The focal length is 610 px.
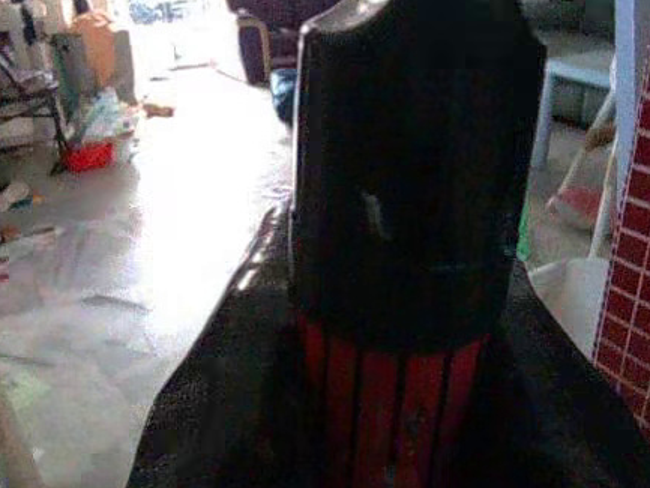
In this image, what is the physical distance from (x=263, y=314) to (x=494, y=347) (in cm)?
2.6

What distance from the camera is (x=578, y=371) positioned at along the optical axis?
0.220 ft

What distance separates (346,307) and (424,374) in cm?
1.0

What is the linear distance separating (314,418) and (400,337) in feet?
0.049

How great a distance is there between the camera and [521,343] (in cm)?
6.7

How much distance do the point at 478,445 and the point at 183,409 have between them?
0.031 metres

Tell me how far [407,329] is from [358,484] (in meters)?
0.022

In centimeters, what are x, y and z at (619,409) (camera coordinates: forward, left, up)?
(6.5, -3.1, -1.8)

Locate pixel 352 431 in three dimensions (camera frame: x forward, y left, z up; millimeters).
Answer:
(65, -3, -20)

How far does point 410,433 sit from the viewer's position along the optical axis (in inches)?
2.51

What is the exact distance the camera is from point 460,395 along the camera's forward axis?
63mm

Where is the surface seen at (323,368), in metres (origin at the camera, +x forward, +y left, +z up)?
(0.063, 0.000, -0.013)

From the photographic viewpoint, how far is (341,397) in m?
0.063

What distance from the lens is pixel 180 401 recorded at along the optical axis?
6.3cm

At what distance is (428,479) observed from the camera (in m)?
0.068

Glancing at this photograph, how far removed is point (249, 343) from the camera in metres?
0.067

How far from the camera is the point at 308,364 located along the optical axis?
6.5 centimetres
